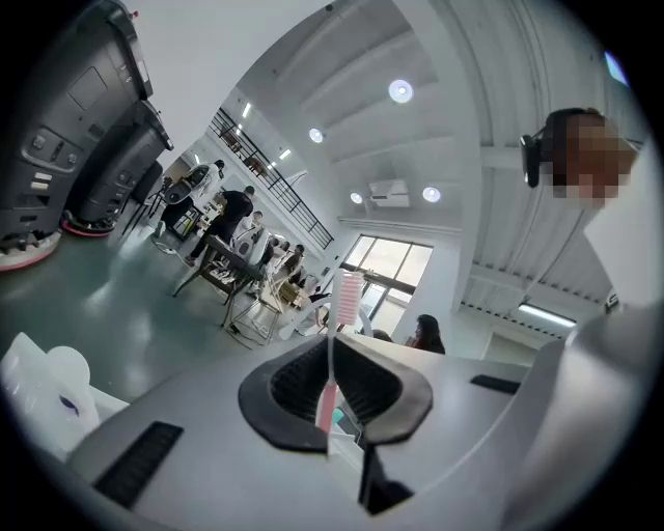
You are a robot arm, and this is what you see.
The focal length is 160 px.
### the spot at x=400, y=316 or the spot at x=215, y=277 nearer to camera
spot at x=215, y=277

### Find the depth of the spot at x=229, y=178. I need it in cm. No need to be exact. Digits only.
473

### Calculate the distance from the spot at x=229, y=178 to the spot at x=326, y=127. I need it in cm. No need to be exact. Digits only.
410

### Estimate the true distance between the spot at x=411, y=206 and the spot at x=320, y=272. I need it in cm. No need to be exact. Digits only.
477

### Depth estimate for the spot at x=326, y=127, please. I need it in cm. No need to be exact. Digits only.
494

### Roughly how far is the spot at x=433, y=189 from the spot at x=400, y=316 in the actual scene in cm? No need to be exact. Digits only.
382

### Of the spot at x=320, y=272 and the spot at x=433, y=189, which lies nearer to the camera?
spot at x=433, y=189

### Where along the depth axis is the spot at x=411, y=206, counting from the camera in cm? No need to be exact. Digits only.
574

